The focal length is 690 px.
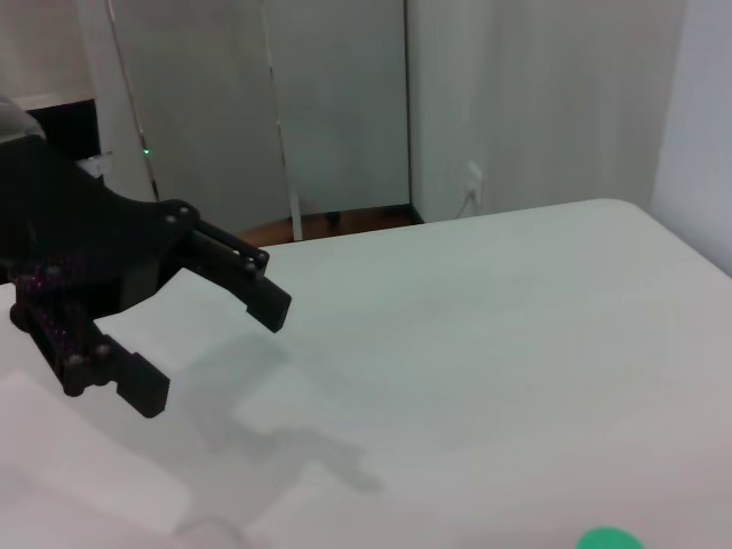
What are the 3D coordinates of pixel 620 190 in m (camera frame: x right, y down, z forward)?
(0.316, -0.110, 0.893)

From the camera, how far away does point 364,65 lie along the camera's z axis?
184.9 cm

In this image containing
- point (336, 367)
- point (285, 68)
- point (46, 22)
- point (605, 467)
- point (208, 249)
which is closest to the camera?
point (208, 249)

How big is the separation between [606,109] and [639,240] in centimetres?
32.9

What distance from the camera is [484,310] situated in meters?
0.541

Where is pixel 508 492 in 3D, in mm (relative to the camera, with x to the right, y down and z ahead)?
(75, 121, 390)

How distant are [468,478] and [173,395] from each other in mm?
204

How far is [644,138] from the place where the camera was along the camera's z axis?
0.823 m

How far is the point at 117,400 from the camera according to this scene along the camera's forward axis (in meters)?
0.465

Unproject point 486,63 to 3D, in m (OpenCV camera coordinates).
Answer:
(0.208, -0.393, 1.285)

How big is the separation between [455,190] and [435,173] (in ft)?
0.589

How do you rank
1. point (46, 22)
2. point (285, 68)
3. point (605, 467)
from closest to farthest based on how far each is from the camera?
point (605, 467)
point (46, 22)
point (285, 68)

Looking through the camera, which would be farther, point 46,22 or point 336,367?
point 46,22

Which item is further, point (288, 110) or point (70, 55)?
point (288, 110)

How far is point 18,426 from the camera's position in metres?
0.448

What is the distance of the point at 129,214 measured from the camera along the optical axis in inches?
11.00

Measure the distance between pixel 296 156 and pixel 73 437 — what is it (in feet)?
5.281

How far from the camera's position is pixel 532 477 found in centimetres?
40.0

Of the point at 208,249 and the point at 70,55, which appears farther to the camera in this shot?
the point at 70,55

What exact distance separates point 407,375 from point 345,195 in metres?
1.624

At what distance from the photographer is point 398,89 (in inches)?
74.52

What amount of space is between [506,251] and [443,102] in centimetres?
105.9

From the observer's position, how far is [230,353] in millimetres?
504
